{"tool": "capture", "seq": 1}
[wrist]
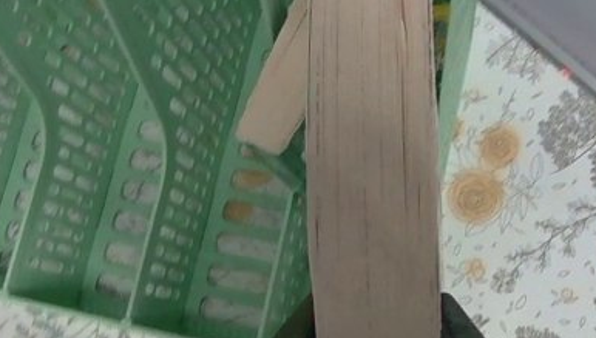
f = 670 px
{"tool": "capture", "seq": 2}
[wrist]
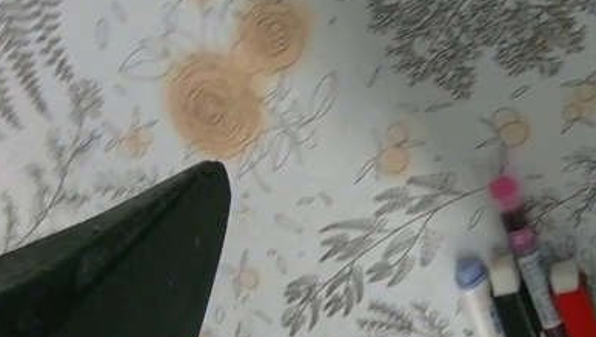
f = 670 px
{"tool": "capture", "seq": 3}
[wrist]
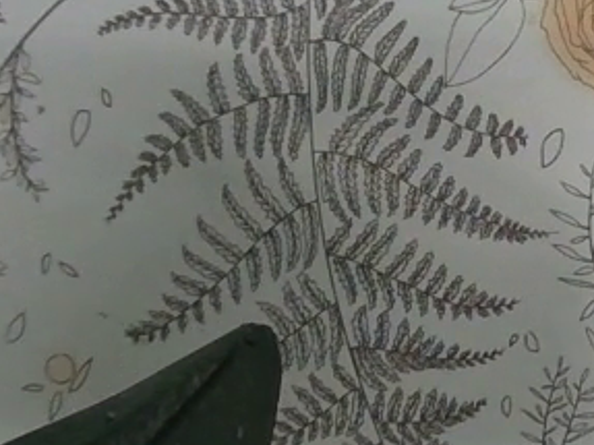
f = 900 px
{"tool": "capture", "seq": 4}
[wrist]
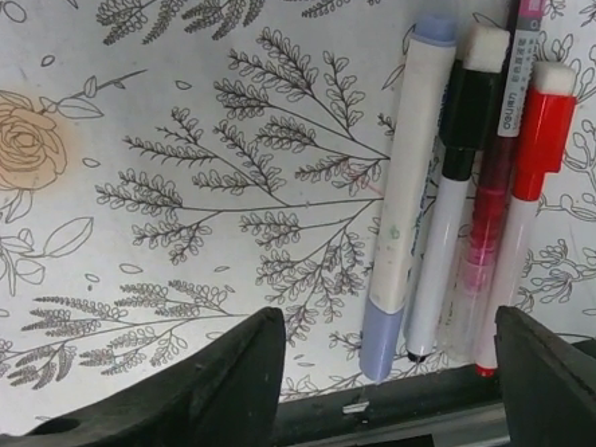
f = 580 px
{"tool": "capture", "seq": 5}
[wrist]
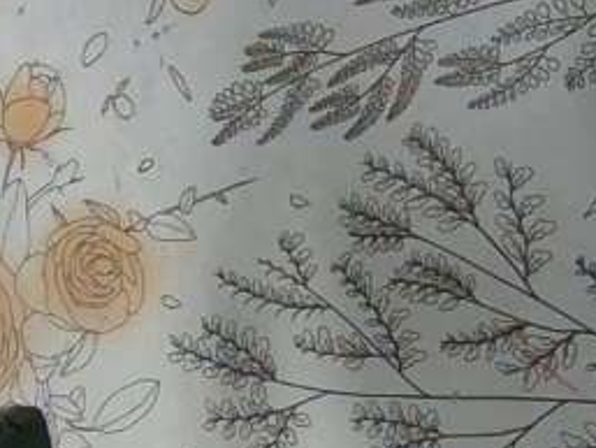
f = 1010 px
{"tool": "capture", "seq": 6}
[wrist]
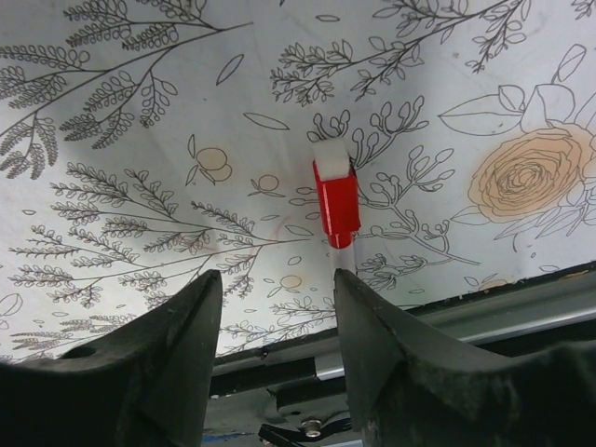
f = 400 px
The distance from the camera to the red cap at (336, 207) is 5.0 inches.
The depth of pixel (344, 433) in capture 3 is 8.6 inches.
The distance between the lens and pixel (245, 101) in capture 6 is 4.5 inches.
